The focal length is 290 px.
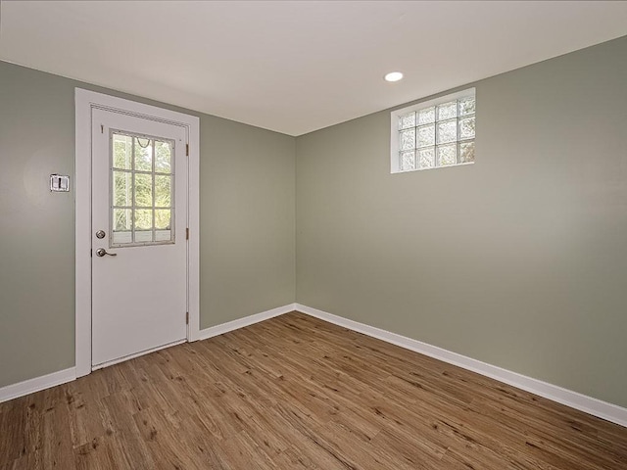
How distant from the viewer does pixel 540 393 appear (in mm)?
2182

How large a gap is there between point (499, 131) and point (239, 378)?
2904mm

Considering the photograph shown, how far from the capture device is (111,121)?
8.41 ft

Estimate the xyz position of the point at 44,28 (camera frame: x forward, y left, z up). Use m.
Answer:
(1.76, 1.61, 1.23)

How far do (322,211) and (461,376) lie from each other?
89.9 inches

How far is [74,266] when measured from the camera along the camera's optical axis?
7.91 feet

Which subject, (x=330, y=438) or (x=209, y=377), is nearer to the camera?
(x=330, y=438)

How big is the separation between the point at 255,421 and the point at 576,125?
2.94 metres

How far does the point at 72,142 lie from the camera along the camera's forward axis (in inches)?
93.4

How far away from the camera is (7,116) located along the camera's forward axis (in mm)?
2105

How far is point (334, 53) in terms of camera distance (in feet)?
6.61

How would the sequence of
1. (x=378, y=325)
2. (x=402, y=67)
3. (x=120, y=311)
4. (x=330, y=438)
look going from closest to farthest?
(x=330, y=438), (x=402, y=67), (x=120, y=311), (x=378, y=325)

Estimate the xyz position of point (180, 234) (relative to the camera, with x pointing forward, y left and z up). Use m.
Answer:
(3.04, 1.37, 0.01)

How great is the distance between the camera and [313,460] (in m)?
1.61

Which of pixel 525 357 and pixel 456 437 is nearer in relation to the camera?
pixel 456 437

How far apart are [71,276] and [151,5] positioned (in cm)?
210

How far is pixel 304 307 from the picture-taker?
161 inches

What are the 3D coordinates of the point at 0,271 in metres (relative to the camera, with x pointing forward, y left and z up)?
(2.11, 2.25, -0.26)

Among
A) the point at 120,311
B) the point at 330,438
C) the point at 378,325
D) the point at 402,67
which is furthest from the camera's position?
the point at 378,325

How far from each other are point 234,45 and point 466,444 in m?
2.85

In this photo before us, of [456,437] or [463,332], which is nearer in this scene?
[456,437]

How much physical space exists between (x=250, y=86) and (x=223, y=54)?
0.51 metres

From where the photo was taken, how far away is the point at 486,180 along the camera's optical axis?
7.94ft
